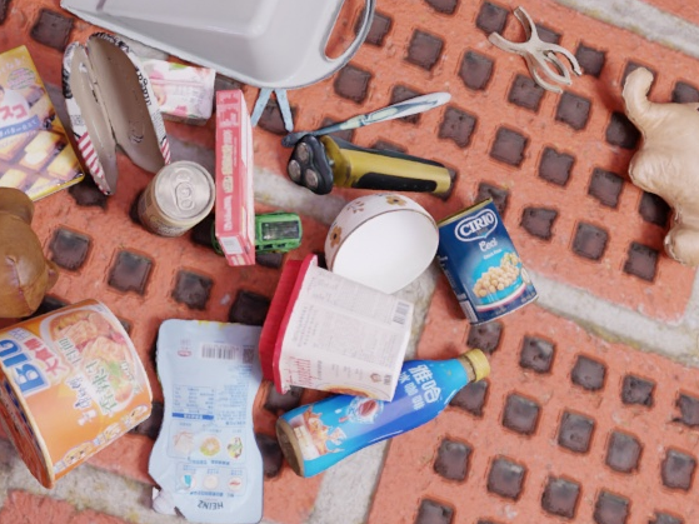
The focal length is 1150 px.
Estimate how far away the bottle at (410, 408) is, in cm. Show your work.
Edge pixels: (282, 452), (487, 357)
Actual size parallel to the image plane ≈ 21.9 cm
Size in the image = sqrt((487 - 282)^2 + (452 - 357)^2) = 226 px
Distance from the camera = focal length * actual size / size in the image = 1150 * 21.9 / 226 = 111.4 cm
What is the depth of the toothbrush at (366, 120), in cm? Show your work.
Edge pixels: (281, 143), (451, 95)
Actual size parallel to the image plane ≈ 18.0 cm
Size in the image = sqrt((451 - 281)^2 + (143 - 95)^2) = 177 px
Distance from the camera = focal length * actual size / size in the image = 1150 * 18.0 / 177 = 116.9 cm
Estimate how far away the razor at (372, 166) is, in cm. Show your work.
Edge pixels: (290, 156), (450, 195)
Actual size parallel to the image plane ≈ 16.6 cm
Size in the image = sqrt((450 - 290)^2 + (195 - 156)^2) = 165 px
Distance from the camera = focal length * actual size / size in the image = 1150 * 16.6 / 165 = 115.7 cm
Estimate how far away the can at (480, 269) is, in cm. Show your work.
Edge pixels: (458, 212), (506, 314)
Actual size parallel to the image plane ≈ 11.3 cm
Size in the image = sqrt((506 - 458)^2 + (314 - 212)^2) = 113 px
Distance from the camera = focal length * actual size / size in the image = 1150 * 11.3 / 113 = 115.0 cm
